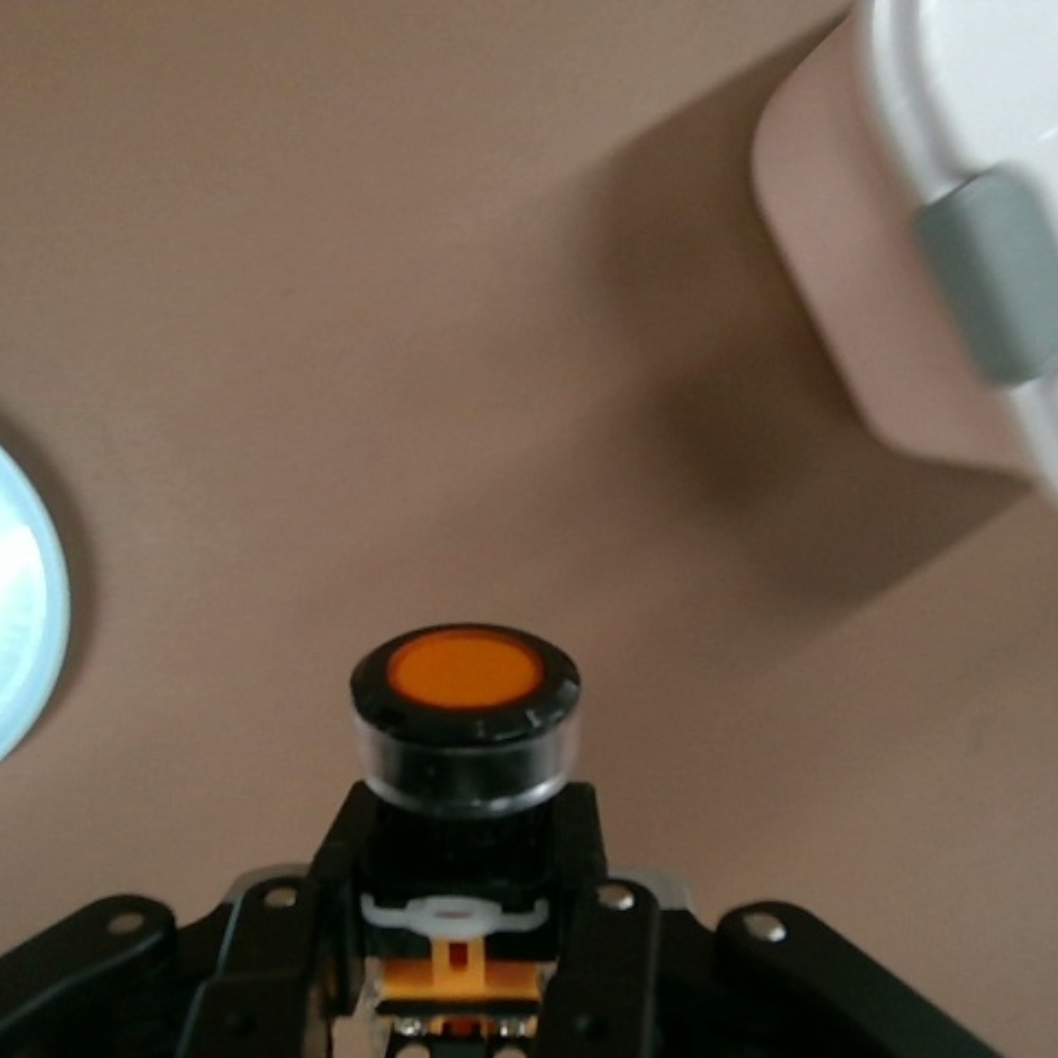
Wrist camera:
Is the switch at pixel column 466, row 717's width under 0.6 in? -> Nope.
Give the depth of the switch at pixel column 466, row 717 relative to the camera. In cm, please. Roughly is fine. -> 13 cm.
